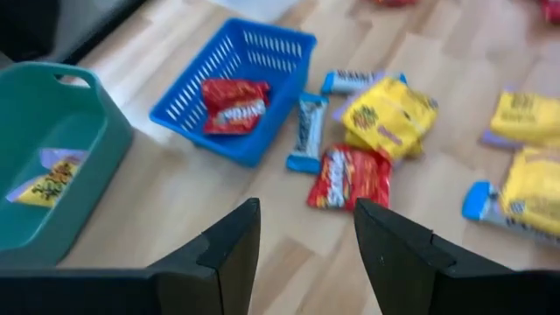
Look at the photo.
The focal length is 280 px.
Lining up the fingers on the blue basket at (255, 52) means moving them 0.043 m left and 0.062 m up.
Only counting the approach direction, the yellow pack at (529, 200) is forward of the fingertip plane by 0.092 m.
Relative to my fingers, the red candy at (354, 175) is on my right.
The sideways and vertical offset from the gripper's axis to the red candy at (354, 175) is 0.054 m right and 0.044 m down.
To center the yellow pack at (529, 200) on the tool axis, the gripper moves 0.176 m right and 0.045 m down.
